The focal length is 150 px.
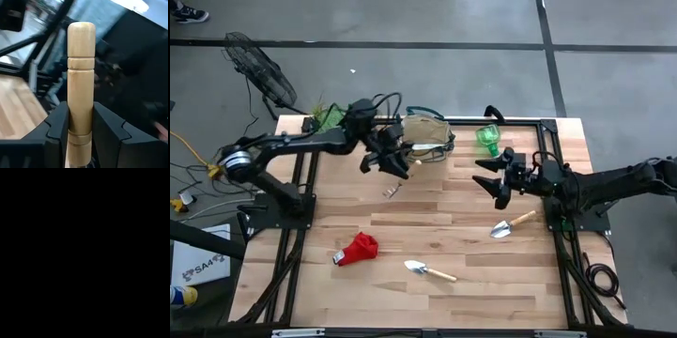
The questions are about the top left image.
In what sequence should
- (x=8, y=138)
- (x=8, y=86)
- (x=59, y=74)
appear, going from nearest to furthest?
(x=8, y=138) → (x=8, y=86) → (x=59, y=74)

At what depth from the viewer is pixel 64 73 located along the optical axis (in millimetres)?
959

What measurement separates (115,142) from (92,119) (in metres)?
0.035

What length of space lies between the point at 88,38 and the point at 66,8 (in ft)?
2.084

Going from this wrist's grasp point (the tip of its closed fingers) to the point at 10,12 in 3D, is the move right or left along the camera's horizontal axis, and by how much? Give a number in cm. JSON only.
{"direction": "left", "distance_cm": 12.5}

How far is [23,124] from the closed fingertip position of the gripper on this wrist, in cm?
44.5

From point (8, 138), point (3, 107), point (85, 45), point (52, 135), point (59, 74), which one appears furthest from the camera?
point (59, 74)

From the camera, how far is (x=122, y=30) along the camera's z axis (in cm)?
219.9

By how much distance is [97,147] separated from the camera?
87 mm

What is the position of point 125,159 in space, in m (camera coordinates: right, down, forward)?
(0.015, 0.027, 0.056)

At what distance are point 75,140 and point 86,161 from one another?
0.70 inches

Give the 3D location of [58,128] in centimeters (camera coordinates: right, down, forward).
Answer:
(-1.1, 2.0, 6.6)

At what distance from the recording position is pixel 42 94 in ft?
3.066

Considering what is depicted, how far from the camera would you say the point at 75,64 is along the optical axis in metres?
0.087

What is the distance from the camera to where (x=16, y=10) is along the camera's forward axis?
252 millimetres

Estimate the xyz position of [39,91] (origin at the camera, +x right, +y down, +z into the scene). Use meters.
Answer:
(-0.272, 0.047, 0.904)

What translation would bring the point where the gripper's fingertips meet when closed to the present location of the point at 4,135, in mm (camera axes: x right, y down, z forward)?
(-222, 127, 290)

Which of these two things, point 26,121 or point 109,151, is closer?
point 109,151

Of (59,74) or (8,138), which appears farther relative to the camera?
(59,74)

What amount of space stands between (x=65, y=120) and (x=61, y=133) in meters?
0.014

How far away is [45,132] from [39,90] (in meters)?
0.874

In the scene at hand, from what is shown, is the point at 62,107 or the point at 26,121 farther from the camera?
the point at 26,121

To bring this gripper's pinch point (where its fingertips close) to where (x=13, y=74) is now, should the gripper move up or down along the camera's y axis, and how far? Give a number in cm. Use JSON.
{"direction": "up", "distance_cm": 6.4}

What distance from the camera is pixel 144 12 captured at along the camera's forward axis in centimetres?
234.0

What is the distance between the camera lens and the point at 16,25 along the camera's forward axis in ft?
0.871

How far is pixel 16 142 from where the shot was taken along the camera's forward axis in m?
0.033

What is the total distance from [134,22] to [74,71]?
2312 millimetres
